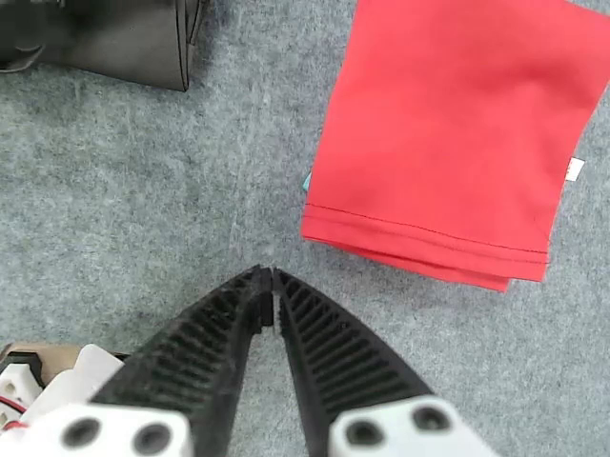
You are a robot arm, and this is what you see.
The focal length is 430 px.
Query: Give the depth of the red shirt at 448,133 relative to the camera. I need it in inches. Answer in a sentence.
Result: The estimated depth of the red shirt at 448,133 from the camera is 9.8 inches.
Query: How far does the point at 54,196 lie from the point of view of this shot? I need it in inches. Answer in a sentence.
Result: In camera coordinates, the point at 54,196 has a depth of 9.6 inches.
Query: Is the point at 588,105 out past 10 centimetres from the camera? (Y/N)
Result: Y
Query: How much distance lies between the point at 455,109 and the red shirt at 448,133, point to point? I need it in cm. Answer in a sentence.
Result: The Euclidean distance from the point at 455,109 to the red shirt at 448,133 measures 1.4 centimetres.
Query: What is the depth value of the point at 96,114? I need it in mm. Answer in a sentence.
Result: Relative to the camera, the point at 96,114 sits at a depth of 247 millimetres.
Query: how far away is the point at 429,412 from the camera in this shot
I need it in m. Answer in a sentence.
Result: The distance from the camera to the point at 429,412 is 0.078 metres.
